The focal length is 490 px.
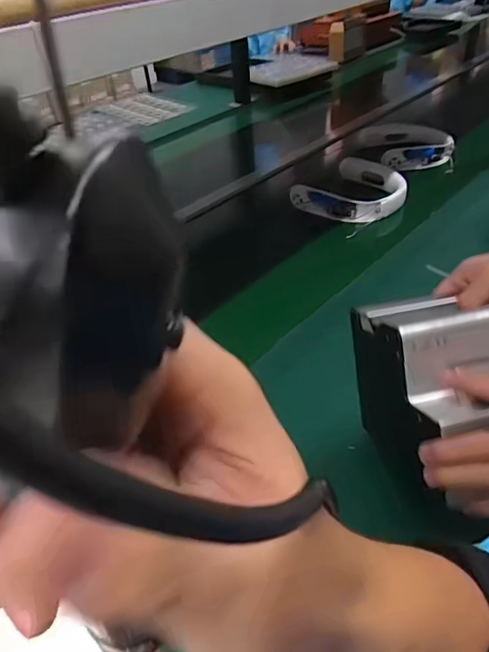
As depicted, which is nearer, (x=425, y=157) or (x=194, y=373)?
(x=194, y=373)

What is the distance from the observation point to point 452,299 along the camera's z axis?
53.6 centimetres

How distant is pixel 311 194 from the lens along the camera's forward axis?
108.2 centimetres

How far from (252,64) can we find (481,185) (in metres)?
1.289

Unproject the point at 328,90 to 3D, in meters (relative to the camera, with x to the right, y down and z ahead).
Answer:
(0.376, -1.057, 2.217)

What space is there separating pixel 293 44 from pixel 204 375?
2.904 m

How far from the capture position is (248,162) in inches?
78.06

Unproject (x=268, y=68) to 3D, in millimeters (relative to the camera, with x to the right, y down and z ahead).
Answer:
(98, -1072, 2052)

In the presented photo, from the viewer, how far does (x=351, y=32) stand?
94.98 inches

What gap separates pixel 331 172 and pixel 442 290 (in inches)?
29.50

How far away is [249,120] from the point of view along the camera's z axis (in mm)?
1873

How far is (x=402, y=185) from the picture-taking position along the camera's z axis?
1098mm

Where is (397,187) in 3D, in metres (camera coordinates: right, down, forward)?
(0.342, -0.309, 1.103)

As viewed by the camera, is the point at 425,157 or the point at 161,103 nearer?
the point at 425,157

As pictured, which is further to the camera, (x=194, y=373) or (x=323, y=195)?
(x=323, y=195)

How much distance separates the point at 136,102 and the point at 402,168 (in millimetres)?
1014

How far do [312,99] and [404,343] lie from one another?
212.1 centimetres

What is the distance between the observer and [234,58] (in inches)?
68.33

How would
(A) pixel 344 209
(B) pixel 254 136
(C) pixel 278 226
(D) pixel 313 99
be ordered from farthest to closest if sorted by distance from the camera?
1. (D) pixel 313 99
2. (B) pixel 254 136
3. (C) pixel 278 226
4. (A) pixel 344 209

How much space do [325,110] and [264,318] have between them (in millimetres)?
1764

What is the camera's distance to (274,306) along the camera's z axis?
86.8cm

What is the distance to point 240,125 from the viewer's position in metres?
1.872

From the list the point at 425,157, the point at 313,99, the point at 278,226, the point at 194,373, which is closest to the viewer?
the point at 194,373
